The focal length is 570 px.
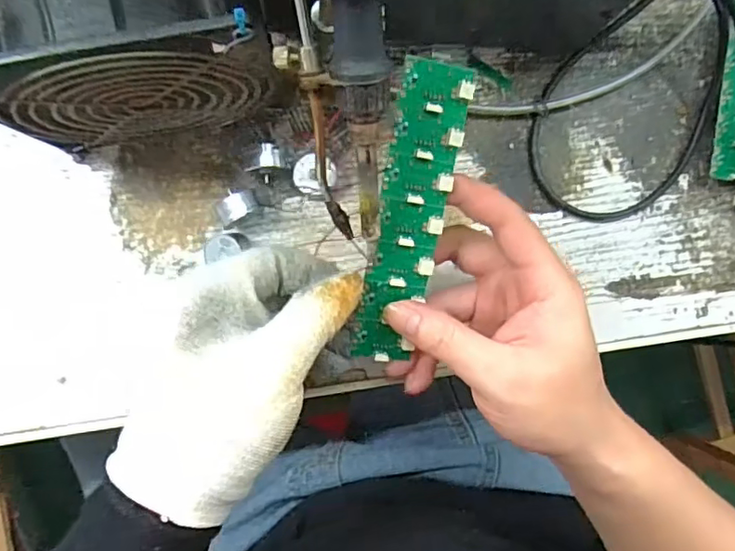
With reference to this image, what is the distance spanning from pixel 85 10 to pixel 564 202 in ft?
0.836

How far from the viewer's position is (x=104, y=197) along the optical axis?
0.318 meters

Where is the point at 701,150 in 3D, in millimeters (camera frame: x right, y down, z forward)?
(204, -76, 337)

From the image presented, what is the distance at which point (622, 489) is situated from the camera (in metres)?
0.264

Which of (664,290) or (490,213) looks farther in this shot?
(664,290)

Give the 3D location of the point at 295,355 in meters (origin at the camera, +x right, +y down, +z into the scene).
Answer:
(-0.028, 0.032, 0.226)

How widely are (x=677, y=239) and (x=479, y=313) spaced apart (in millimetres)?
148

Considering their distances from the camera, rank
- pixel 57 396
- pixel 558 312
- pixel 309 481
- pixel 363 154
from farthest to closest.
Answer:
pixel 309 481 → pixel 57 396 → pixel 558 312 → pixel 363 154

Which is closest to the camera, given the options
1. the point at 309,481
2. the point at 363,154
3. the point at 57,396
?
the point at 363,154

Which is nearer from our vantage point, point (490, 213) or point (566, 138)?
point (490, 213)

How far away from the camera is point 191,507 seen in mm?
216

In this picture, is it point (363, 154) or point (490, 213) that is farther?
point (490, 213)

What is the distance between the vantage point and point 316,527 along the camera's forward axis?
412mm

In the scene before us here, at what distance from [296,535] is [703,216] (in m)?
0.352

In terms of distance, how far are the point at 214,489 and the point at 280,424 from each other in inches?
1.32

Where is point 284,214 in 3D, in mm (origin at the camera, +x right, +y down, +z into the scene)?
(-46, -35, 325)

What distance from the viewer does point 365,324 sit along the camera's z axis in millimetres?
274

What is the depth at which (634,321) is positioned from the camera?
13.18 inches

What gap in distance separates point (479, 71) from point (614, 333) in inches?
6.92

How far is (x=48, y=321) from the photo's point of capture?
1.050ft

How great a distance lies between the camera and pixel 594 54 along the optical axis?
33.7 centimetres

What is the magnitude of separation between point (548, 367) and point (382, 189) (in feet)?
0.350

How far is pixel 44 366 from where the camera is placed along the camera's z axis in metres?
0.316
